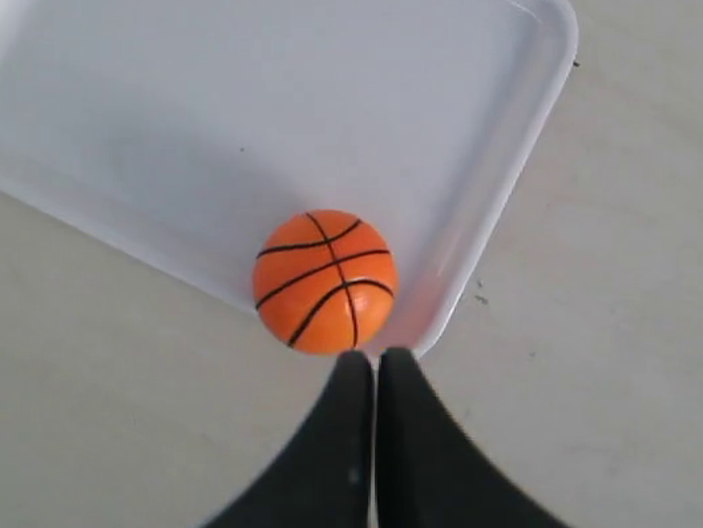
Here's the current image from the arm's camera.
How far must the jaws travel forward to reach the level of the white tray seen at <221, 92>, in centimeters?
21.9 cm.

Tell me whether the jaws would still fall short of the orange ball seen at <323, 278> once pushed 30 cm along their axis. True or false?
False.

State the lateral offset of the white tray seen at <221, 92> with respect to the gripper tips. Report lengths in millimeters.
Left: 72 mm.

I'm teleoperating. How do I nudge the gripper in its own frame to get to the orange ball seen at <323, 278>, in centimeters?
Left: 1.8 cm, then down: 3.4 cm, then forward: 12.4 cm.

